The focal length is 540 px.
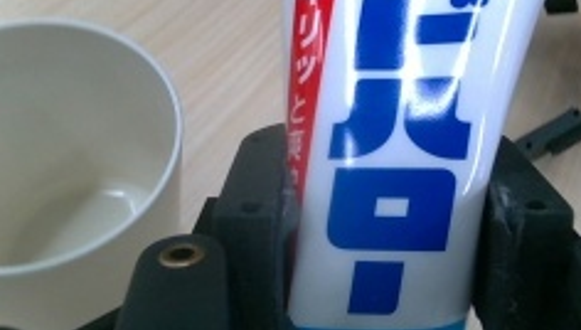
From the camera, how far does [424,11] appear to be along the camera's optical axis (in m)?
0.08

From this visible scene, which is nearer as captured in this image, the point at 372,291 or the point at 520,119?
the point at 372,291

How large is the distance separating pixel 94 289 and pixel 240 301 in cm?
8.9

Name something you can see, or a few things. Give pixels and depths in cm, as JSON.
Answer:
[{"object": "white cup", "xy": [8, 158], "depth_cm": 18.9}, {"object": "white toothpaste tube", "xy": [414, 84], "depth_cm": 7.8}]

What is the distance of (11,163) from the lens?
0.628 ft

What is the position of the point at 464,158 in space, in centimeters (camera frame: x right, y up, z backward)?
(2.6, 0.1, -8.0)

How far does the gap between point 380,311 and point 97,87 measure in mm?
132

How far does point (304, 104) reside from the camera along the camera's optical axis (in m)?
0.08

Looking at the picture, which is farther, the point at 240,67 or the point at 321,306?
the point at 240,67

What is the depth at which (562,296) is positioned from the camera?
7.6 cm

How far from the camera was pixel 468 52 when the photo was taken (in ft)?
0.25

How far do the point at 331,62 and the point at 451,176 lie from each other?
2.5 centimetres

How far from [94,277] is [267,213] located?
0.285ft

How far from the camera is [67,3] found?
0.28m

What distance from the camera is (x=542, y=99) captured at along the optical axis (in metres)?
0.30

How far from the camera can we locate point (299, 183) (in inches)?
3.31

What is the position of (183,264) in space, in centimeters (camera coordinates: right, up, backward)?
(-1.3, -1.3, -7.0)

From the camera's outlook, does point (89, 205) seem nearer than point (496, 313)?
No
